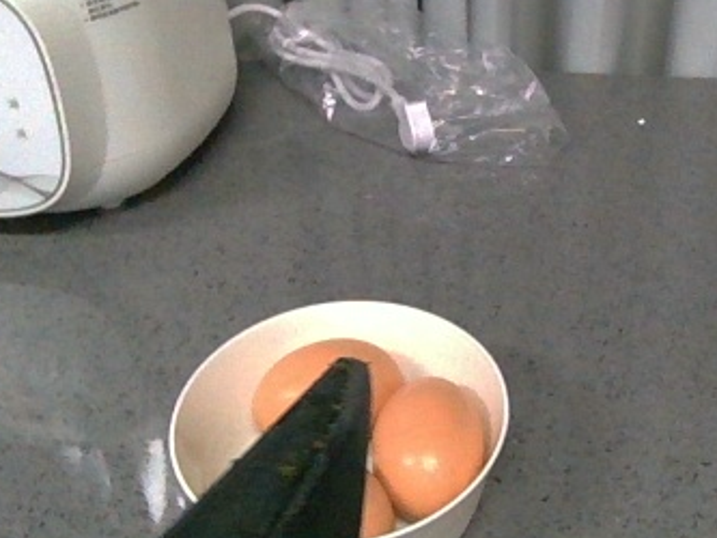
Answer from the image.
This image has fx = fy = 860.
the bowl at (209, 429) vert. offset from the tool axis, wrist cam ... 0.163 meters down
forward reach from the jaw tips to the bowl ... 0.153 meters
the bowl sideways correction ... 0.110 meters to the left
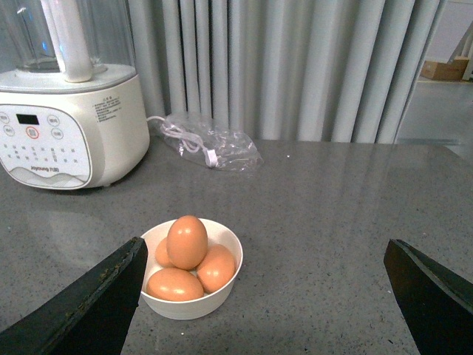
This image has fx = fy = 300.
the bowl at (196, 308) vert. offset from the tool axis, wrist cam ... 0.168 meters down
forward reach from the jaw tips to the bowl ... 0.100 meters
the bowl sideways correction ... 0.046 meters to the left
